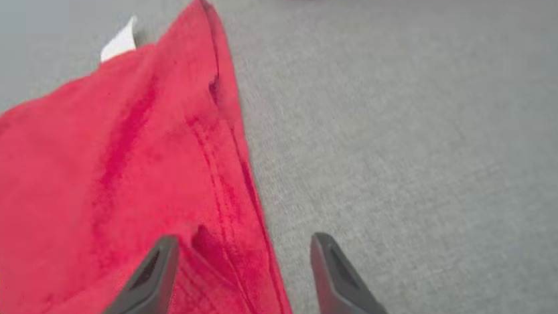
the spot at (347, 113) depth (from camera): 15.3 centimetres
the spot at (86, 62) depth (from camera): 22.8 centimetres
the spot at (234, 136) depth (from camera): 15.4 centimetres
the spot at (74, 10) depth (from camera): 29.4 centimetres
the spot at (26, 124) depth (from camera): 19.1 centimetres
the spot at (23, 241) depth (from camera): 15.1 centimetres
